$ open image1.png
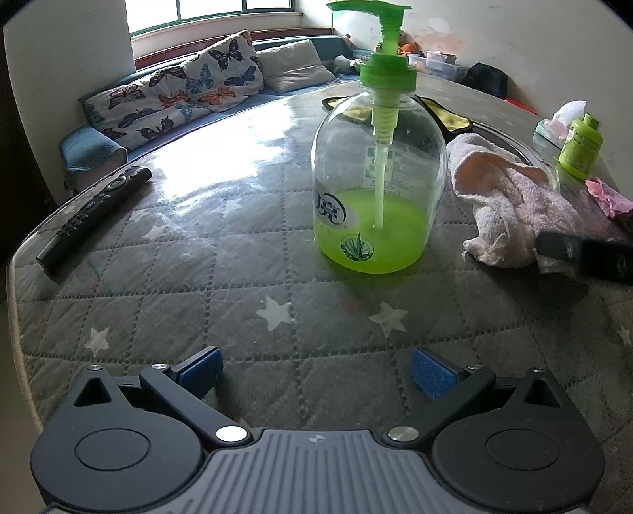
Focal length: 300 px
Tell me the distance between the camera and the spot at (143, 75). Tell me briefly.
That's 110.3 centimetres.
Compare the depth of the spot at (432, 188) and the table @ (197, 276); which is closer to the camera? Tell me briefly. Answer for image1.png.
Should be the spot at (432, 188).
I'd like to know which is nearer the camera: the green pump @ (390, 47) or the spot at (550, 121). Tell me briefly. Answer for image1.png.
The green pump @ (390, 47) is nearer the lens.
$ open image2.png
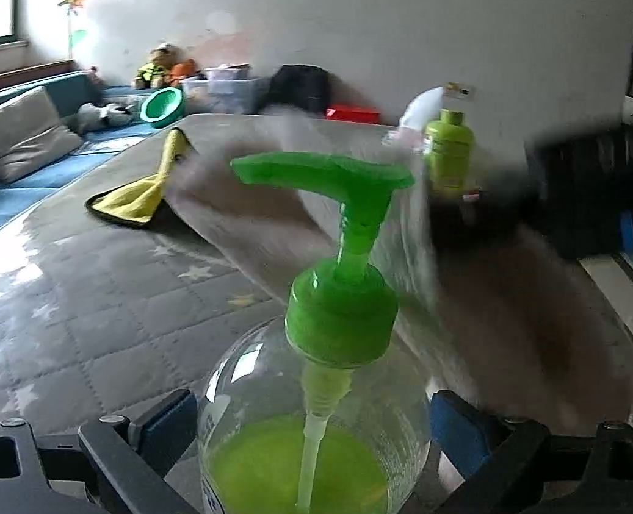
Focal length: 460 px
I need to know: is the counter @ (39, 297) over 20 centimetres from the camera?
Yes
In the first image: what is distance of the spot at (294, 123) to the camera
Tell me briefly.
Roughly 35.5 centimetres.
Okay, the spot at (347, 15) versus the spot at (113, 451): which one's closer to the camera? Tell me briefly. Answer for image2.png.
Going with the spot at (113, 451).
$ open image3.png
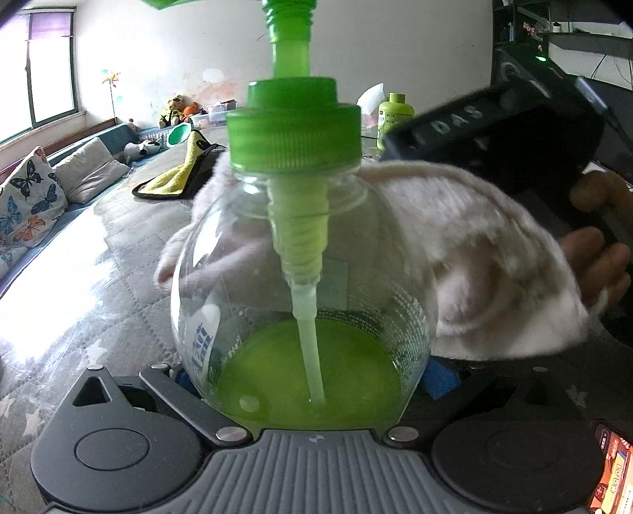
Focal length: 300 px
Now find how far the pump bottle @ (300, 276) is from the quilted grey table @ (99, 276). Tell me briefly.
Straight line: 20.7 centimetres.
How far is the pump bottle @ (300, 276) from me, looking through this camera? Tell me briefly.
Estimated at 7.6 centimetres.
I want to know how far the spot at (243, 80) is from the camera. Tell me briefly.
I'd say 205.7 centimetres.
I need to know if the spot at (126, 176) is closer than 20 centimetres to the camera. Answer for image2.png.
No
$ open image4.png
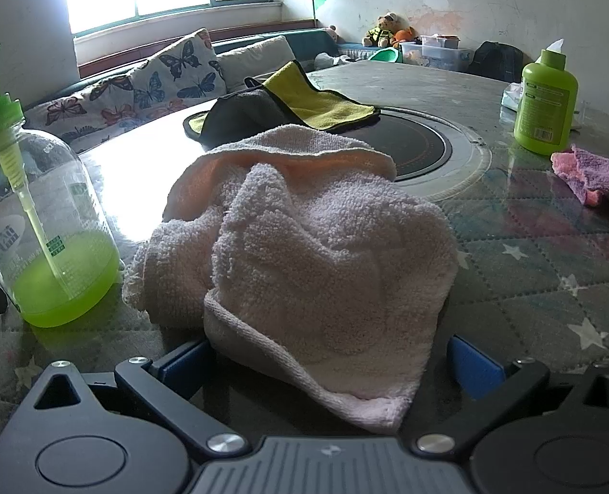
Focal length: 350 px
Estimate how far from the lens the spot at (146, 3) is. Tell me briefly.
The camera is 209.1 centimetres from the spot at (146, 3).
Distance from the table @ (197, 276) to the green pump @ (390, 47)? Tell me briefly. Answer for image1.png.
Roughly 17.1 centimetres.
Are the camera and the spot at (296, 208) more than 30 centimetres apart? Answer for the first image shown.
No
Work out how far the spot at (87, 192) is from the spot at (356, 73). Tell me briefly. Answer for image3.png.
roughly 223.7 centimetres
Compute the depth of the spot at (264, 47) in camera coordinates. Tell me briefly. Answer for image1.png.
Estimated at 161.4 centimetres.
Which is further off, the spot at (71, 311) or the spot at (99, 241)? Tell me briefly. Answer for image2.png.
The spot at (99, 241), I'd say.
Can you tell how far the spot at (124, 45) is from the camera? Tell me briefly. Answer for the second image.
256.4 centimetres.
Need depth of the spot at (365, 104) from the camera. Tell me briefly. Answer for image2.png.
It's roughly 258.6 centimetres from the lens.
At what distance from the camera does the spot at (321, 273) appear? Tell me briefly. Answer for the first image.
I'd say 18.1 centimetres.
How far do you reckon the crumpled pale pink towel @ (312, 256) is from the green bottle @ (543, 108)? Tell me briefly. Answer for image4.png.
It's about 31.2 centimetres.
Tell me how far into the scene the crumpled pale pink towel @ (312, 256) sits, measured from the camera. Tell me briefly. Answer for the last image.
13.4 centimetres from the camera.
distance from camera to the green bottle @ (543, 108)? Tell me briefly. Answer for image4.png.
Maybe 28.1 centimetres.
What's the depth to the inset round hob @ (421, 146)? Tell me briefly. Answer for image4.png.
Maybe 33.6 centimetres.
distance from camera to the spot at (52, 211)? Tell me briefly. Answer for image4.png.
Its depth is about 14.3 centimetres.
